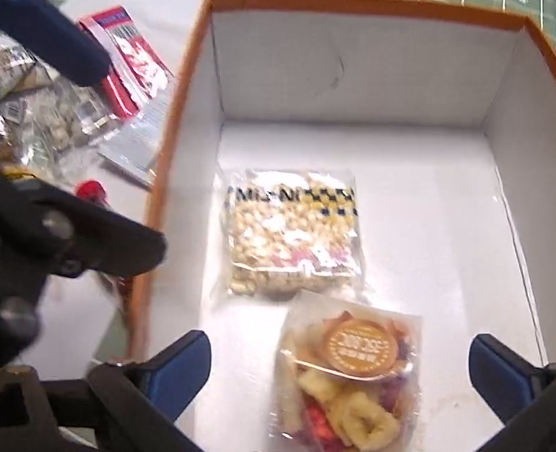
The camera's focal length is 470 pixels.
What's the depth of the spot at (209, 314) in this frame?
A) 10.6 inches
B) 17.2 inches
A
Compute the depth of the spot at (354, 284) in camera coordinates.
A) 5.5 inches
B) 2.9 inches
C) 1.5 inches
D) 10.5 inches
D
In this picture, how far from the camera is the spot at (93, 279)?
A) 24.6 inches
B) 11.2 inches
B
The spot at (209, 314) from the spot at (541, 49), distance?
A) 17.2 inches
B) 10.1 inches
B
